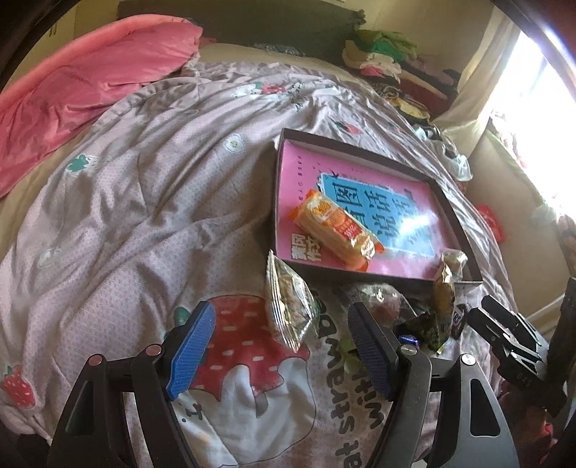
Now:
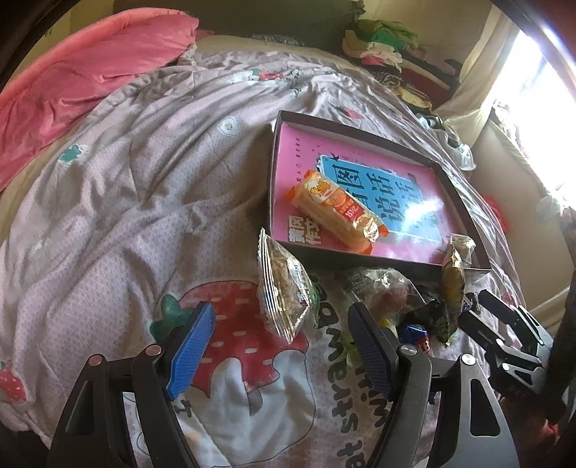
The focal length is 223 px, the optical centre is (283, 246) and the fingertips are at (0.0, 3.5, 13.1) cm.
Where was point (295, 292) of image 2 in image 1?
[299, 306]
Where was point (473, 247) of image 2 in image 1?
[465, 261]
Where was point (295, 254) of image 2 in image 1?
[298, 271]
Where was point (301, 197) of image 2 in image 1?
[303, 216]
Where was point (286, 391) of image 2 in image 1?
[289, 395]
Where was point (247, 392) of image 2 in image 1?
[254, 396]
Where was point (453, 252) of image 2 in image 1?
[444, 267]
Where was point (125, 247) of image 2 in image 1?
[139, 262]
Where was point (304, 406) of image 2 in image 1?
[305, 409]
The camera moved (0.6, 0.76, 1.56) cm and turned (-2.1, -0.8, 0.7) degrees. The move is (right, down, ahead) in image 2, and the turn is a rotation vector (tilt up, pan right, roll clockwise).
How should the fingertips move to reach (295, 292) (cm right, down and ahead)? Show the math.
Same point in image 1: (299, 306)
Lens distortion: small
Corrected for the turn = (299, 306) rotated by (2.1, 0.8, -0.7) degrees = (303, 297)
Disparity in x = 303 - 295 = 8 px, too small to triangulate
Estimated depth ≈ 12.4 cm
Right of the camera = (x - centre x) * depth / focal length = (295 - 283) * 12.4 / 223 = 0.7 cm
Down from the camera = (y - centre y) * depth / focal length = (292 - 246) * 12.4 / 223 = 2.6 cm
From the fingertips = (right, down, depth) - fingertips = (0.7, 2.6, 12.4) - (0.0, 3.5, 13.1) = (0.7, -0.9, -0.7) cm
Would the fingertips close on that exact spot? maybe
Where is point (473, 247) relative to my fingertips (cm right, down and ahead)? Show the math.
Same point in image 1: (465, 261)
Lens distortion: too large to triangulate
Estimated depth ≈ 20.7 cm
Right of the camera ≈ 24.2 cm
Down from the camera ≈ 0.1 cm
From the fingertips = (right, down, depth) - fingertips = (24.2, 0.1, 20.7) - (0.0, 3.5, 13.1) = (24.2, -3.4, 7.6) cm
Would the fingertips close on that exact spot? no
